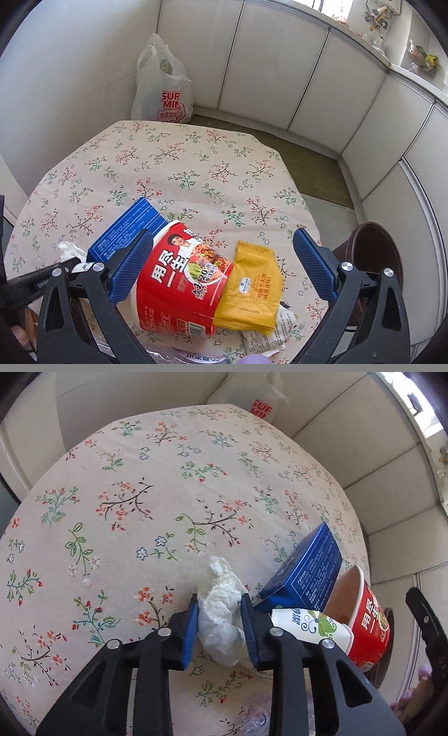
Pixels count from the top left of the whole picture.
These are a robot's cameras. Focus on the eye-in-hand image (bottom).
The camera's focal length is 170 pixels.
Operator: So how far away from us is the small white carton @ (310, 624) in this picture, in mm?
Robot: 97 millimetres
Operator: Now find how far the small white carton @ (310, 624) is from the blue box @ (306, 574). I need it in mm.
Robot: 51 millimetres
Operator: Is it the case that the blue box @ (306, 574) lies farther from the camera than the crumpled white tissue @ (221, 612)? True or false?
Robot: true
Operator: Camera-to-point (351, 600) range, in mm?
Robot: 137 millimetres
Operator: Quick one: point (120, 539) nearer the lens than point (256, 434)? True or false?
Robot: true
Operator: which one closer to camera, point (202, 435) or the floral tablecloth @ (140, 489)?
Robot: the floral tablecloth @ (140, 489)
Operator: What is the distance between the crumpled white tissue @ (221, 612) and the floral tablecloth @ (140, 489), measured point to point, in mm?
Robot: 126 millimetres
